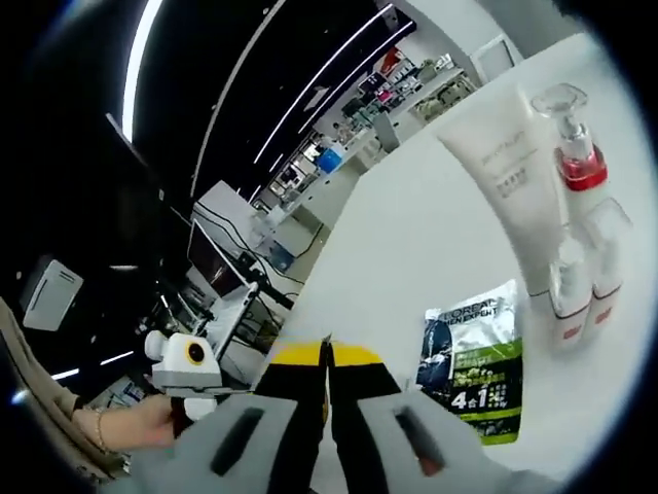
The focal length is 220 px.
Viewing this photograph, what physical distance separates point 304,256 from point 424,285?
3506 millimetres

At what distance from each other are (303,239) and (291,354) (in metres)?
3.808

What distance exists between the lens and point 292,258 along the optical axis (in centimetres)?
415.2

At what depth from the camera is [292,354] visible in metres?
0.089

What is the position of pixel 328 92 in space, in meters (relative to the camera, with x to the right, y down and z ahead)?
(0.053, -4.152, 4.742)

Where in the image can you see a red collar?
(578, 154)

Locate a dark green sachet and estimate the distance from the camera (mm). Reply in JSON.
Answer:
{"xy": [473, 360], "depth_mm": 148}

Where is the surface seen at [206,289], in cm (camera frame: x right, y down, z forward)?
(-267.1, 95.5, 421.2)

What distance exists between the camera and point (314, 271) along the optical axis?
2.247ft

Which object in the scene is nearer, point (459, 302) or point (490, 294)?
point (490, 294)

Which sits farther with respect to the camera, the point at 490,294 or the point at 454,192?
the point at 454,192

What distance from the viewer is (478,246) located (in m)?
0.238

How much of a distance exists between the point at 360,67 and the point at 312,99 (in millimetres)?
1598

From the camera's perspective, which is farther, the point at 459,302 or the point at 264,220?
the point at 264,220

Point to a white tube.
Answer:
(504, 154)

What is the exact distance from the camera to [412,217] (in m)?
0.428

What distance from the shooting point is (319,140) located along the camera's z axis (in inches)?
212.28

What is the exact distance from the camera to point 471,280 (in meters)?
0.217

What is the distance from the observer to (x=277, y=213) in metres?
3.774

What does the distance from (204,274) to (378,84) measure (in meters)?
5.005
